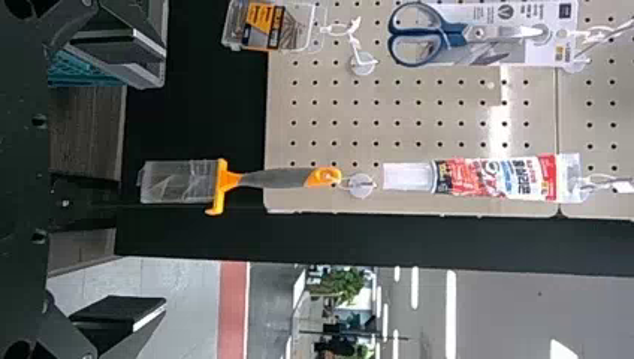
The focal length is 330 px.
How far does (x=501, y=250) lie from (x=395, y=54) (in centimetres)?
31.9

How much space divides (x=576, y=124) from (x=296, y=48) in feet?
1.267

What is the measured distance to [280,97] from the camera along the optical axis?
47.2cm

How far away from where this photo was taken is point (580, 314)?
9.150 ft

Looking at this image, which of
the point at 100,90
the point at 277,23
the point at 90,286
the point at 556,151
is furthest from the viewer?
the point at 90,286

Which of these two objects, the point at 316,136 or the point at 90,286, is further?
the point at 90,286

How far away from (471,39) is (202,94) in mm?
401

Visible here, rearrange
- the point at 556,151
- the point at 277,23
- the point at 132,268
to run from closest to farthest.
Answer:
the point at 277,23, the point at 556,151, the point at 132,268

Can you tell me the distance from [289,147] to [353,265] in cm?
20.2

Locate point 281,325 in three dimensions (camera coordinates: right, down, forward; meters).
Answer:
(-0.378, 1.386, 3.042)

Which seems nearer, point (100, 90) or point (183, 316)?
point (100, 90)

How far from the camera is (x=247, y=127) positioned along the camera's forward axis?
518 mm

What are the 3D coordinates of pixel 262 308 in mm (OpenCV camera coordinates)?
(-497, 1091, 2696)

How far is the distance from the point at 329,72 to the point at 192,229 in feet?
1.074

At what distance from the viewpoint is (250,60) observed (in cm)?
52.3

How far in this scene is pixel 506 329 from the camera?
9.528 ft

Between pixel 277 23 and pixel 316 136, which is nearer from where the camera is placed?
pixel 277 23

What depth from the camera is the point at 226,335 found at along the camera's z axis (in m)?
2.312

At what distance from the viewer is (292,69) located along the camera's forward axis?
1.549 feet

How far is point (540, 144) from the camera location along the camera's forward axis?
0.438 meters

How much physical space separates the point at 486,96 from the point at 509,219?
0.179m

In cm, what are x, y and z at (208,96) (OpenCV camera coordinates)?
(-18.5, -13.3, 52.8)

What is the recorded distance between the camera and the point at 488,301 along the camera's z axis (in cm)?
293.5
